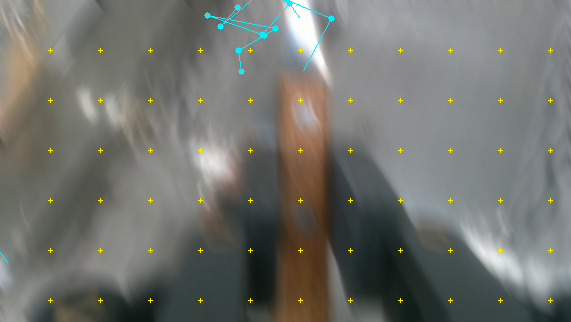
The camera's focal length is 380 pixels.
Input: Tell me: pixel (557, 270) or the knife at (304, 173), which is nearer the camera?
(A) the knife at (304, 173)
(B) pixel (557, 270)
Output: (A)
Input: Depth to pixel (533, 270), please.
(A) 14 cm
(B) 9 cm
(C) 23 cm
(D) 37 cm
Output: (A)
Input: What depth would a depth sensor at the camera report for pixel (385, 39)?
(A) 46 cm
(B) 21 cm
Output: (B)
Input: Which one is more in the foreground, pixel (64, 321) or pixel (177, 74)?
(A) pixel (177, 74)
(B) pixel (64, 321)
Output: (B)
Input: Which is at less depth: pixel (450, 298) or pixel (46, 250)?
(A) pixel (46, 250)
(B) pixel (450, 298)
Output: (B)
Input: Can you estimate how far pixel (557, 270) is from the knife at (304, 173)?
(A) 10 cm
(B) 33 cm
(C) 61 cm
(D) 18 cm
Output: (A)
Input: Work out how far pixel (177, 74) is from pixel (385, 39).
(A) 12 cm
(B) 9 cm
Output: (A)
